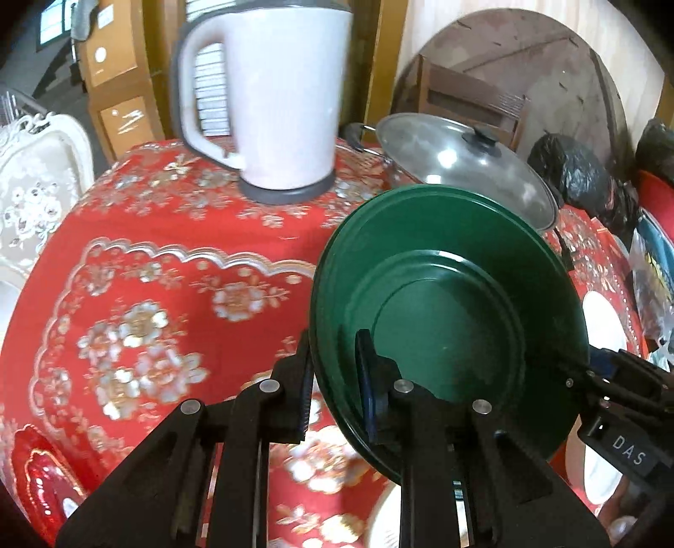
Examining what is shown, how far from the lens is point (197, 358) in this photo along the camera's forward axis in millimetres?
196

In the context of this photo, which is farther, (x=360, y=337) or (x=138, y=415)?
(x=138, y=415)

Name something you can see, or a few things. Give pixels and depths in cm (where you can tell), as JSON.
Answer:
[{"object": "red glossy dish", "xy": [38, 481]}, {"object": "white kettle", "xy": [278, 97], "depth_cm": 20.7}, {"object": "dark green bowl", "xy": [455, 321], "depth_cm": 17.0}, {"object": "red flowered tablecloth", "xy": [169, 295], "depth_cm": 22.6}]

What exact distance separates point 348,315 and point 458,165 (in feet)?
1.064

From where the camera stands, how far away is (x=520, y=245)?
0.500ft

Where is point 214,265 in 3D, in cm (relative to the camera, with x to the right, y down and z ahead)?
(-12.4, -1.1, 25.1)

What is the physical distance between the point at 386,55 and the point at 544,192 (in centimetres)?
62.2

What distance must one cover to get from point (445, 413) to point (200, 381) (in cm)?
19.2

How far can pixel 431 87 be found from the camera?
1.826 feet

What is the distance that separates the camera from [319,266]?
11.4 cm

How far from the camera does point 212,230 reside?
27.8 centimetres

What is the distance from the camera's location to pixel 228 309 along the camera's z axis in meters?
0.225

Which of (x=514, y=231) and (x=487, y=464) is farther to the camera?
(x=514, y=231)

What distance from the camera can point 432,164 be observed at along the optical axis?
33.8 cm

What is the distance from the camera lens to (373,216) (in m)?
0.137

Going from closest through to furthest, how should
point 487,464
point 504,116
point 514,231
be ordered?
1. point 487,464
2. point 514,231
3. point 504,116

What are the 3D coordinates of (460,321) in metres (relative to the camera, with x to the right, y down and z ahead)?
(0.091, 0.033, 0.170)

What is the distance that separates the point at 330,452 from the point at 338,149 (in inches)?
16.68
